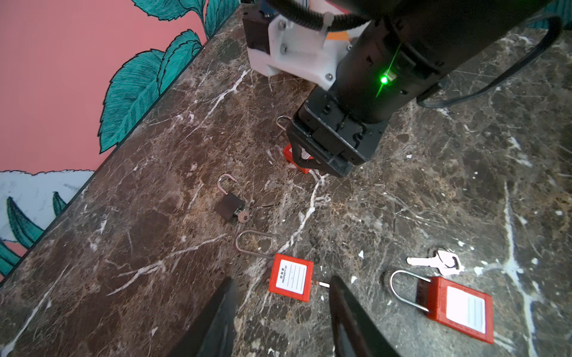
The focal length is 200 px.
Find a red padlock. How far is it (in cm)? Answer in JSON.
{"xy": [459, 306], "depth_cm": 19.1}
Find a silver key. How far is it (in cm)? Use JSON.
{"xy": [445, 261], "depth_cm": 22.5}
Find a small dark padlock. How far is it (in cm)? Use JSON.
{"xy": [229, 207], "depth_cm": 28.2}
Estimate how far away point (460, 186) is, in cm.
25.7
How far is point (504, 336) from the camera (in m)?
0.192
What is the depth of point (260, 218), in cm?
28.0
